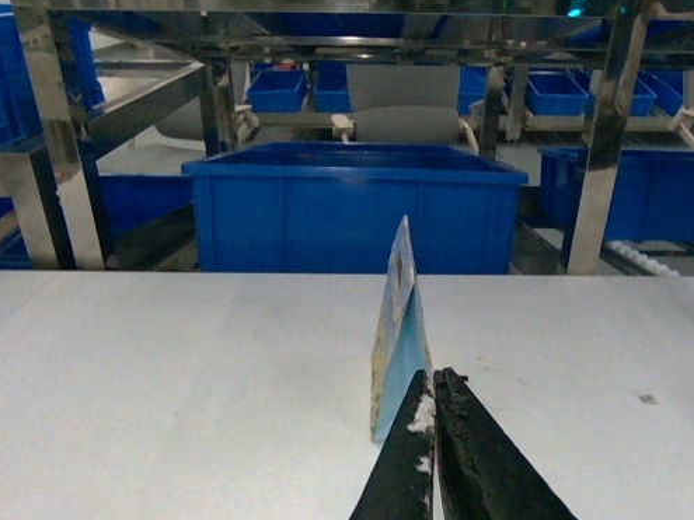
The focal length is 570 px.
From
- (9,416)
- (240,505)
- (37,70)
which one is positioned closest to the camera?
(240,505)

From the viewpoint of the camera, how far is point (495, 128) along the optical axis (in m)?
1.305

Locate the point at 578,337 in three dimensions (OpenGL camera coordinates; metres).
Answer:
(0.251, -0.084, -0.600)

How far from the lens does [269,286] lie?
0.705 m

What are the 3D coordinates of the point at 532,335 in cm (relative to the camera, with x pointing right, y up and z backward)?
(20.1, -8.3, -60.4)

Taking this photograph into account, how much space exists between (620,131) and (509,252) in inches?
8.93

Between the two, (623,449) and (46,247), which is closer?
(623,449)

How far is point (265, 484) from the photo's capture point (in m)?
0.434

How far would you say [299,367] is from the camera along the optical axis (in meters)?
0.561

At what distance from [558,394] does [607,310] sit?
183mm

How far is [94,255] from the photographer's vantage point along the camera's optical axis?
29.47 inches

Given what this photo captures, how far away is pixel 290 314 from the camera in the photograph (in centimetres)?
65.1

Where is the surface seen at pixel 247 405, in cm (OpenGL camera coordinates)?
(-8.8, -13.1, -51.3)

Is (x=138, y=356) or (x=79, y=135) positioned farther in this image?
(x=79, y=135)

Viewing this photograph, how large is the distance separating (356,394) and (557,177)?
926mm

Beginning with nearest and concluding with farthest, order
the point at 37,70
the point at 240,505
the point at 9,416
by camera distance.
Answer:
the point at 240,505, the point at 9,416, the point at 37,70

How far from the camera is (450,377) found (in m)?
0.110

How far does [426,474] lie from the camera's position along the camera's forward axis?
0.074 metres

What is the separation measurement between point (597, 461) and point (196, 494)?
31.5 cm

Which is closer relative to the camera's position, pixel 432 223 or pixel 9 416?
pixel 9 416

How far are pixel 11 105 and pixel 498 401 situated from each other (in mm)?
735

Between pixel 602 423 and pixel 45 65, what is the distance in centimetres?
69.2

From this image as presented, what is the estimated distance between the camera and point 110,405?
1.701 ft
